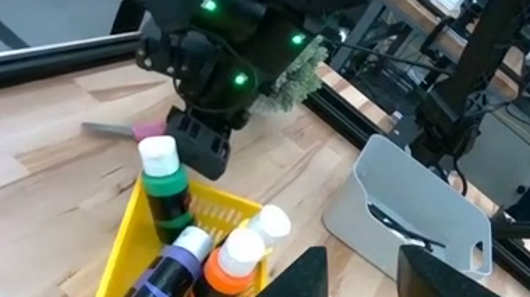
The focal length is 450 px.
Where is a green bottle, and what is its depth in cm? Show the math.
Location: (165, 179)
Edges: (152, 137), (180, 232)
Size in the image = √((180 − 152)² + (232 − 137)²) = 99 px
True size ≈ 7.8 cm
Depth = focal length × true size / size in the image = 450 × 7.8 / 99 = 35.5 cm
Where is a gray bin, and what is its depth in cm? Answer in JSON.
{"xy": [391, 184], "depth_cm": 61.8}
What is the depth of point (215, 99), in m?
0.382
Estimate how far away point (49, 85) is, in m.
0.449
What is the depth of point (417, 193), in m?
0.609
